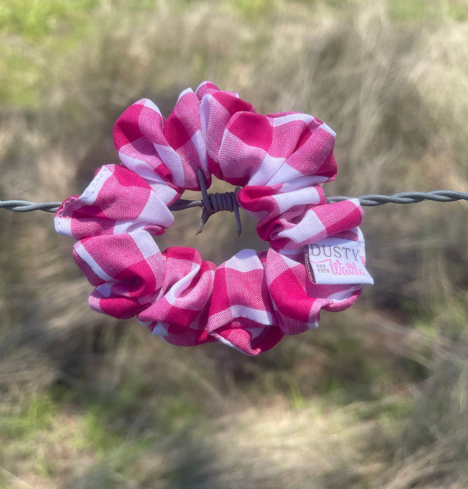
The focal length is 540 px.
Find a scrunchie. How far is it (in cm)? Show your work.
Position in the image: (182, 272)
Edges: (54, 221), (358, 223)
Size in pixels = sqrt((358 - 54)^2 + (223 - 221)^2) = 304 px
Physical size: about 10.9 cm
Depth = focal length * physical size / size in pixels = 540 * 10.9 / 304 = 19.4 cm
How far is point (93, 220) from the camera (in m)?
0.191
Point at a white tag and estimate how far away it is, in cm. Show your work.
Position in the image: (337, 262)
Edges: (305, 255), (368, 272)
Size in pixels = sqrt((368 - 305)^2 + (272 - 255)^2) = 65 px
Physical size: about 2.3 cm
Depth = focal length * physical size / size in pixels = 540 * 2.3 / 65 = 19.1 cm
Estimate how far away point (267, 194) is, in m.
0.191
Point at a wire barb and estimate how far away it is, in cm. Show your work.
Position in the image: (217, 204)
Edges: (197, 169), (242, 232)
Size in pixels = sqrt((242 - 197)^2 + (232 - 169)^2) = 77 px
Physical size: about 2.9 cm
Depth = focal length * physical size / size in pixels = 540 * 2.9 / 77 = 20.3 cm
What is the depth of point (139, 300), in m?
0.194
